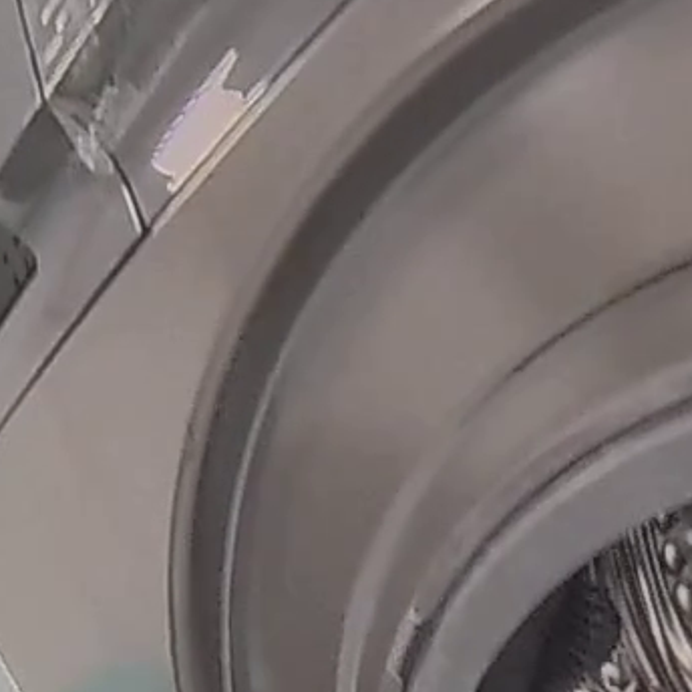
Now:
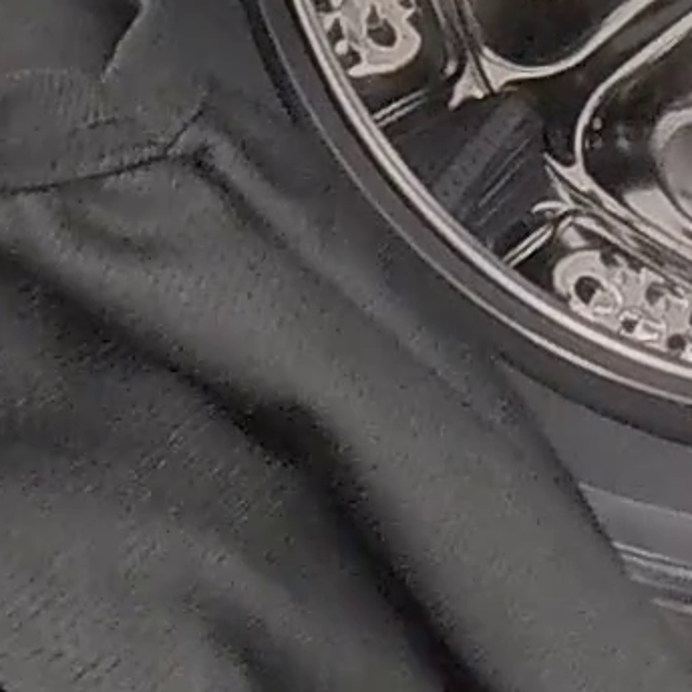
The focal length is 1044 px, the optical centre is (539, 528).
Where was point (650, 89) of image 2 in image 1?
out of view
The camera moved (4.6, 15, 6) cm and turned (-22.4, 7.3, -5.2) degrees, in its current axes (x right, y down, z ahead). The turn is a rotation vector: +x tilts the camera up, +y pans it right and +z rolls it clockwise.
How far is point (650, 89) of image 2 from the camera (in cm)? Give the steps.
Same point in image 1: out of view, so can't triangulate
Depth by eye: about 51.6 cm
